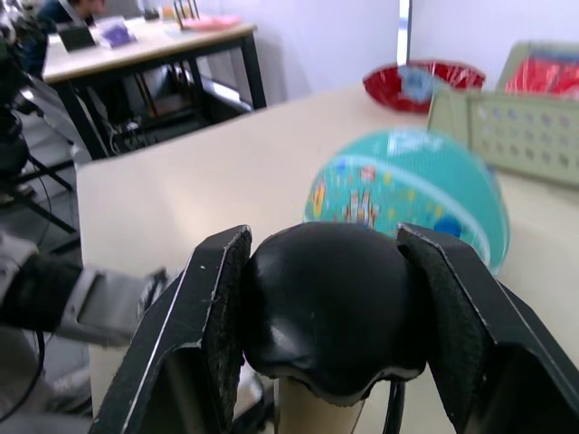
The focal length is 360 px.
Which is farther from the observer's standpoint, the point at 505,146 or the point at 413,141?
the point at 505,146

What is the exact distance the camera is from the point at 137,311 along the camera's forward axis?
28.4cm

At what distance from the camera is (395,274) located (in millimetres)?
76

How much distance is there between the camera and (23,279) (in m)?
0.254

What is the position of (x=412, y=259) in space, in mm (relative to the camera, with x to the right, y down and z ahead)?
(30, 11, 86)

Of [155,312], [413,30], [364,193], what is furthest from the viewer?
[413,30]

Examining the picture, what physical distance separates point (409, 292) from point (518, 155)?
1.483ft

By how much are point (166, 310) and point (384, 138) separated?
23.5 cm

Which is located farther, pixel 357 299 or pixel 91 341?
pixel 91 341

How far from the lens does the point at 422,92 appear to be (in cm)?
70.0

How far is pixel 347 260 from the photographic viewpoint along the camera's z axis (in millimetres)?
76

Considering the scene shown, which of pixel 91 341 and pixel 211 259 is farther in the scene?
pixel 91 341

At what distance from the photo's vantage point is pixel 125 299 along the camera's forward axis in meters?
0.285

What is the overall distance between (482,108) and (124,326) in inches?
18.39

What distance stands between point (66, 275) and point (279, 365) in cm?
26.8

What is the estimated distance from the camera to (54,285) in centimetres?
26.5

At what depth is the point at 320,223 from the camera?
0.090 m

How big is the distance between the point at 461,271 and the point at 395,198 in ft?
0.572

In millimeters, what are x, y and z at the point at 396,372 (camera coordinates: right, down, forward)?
(21, 31, 69)

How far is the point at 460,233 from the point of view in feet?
0.735

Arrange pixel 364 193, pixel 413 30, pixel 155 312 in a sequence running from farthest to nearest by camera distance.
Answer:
pixel 413 30
pixel 364 193
pixel 155 312

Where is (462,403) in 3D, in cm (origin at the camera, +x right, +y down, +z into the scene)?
(3.2, 3.5, 6.4)

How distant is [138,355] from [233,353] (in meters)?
0.022
